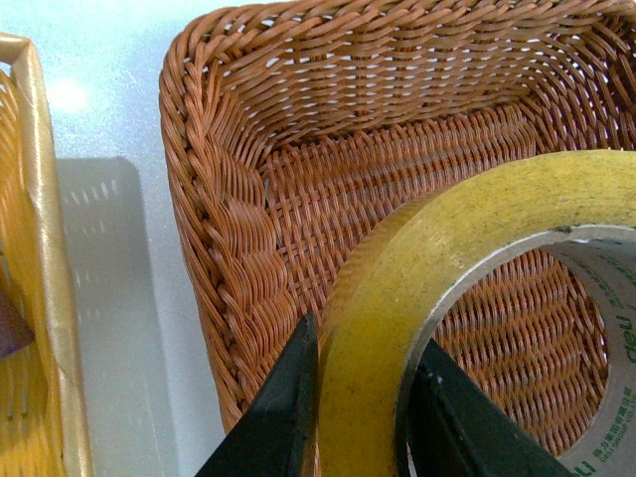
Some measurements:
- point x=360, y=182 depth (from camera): 217 millimeters
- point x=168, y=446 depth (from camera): 196 millimeters
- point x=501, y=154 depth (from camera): 243 millimeters
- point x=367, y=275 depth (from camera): 79 millimeters
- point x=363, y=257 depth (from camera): 94 millimeters
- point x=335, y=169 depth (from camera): 214 millimeters
